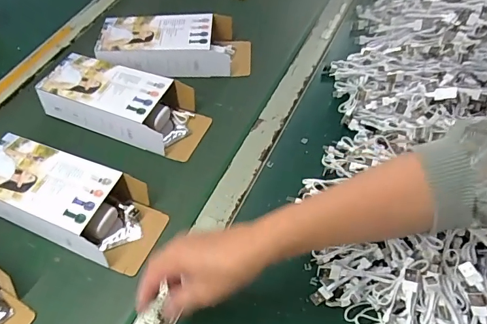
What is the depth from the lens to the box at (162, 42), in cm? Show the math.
Edge pixels: (94, 48), (251, 44)
True size parallel to the image plane ~ 26.9 cm
Size in the image = sqrt((251 - 94)**2 + (48 - 44)**2) = 157 px
Focal length ~ 390 px
Distance from the camera = focal length * true size / size in the image = 390 * 26.9 / 157 = 66.8 cm
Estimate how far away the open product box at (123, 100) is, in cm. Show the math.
Edge pixels: (47, 74), (208, 130)
True size parallel to the image plane ~ 25.9 cm
Size in the image = sqrt((208 - 47)**2 + (130 - 74)**2) = 170 px
Distance from the camera = focal length * true size / size in the image = 390 * 25.9 / 170 = 59.4 cm
